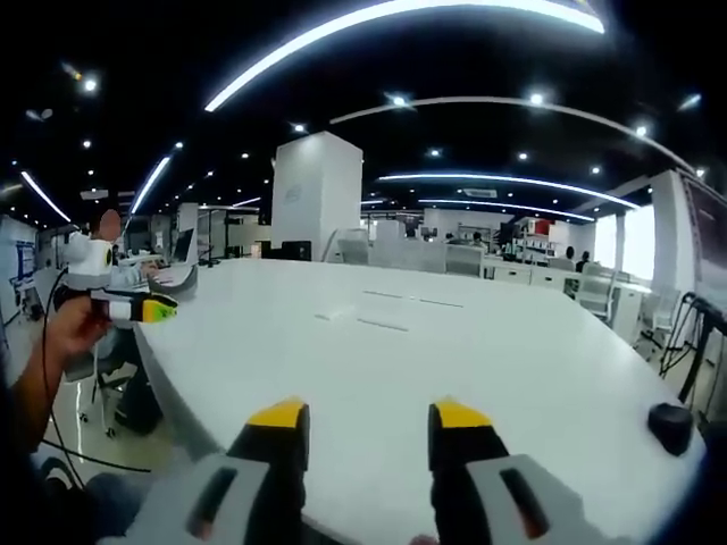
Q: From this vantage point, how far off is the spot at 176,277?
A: Its depth is about 0.57 m.
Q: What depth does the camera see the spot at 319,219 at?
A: 3.08 m, roughly.
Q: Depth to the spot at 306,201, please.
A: Depth: 3.13 m.
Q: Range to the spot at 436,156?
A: Looks like 3.94 m.
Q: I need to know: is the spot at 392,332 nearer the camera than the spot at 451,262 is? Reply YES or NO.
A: YES
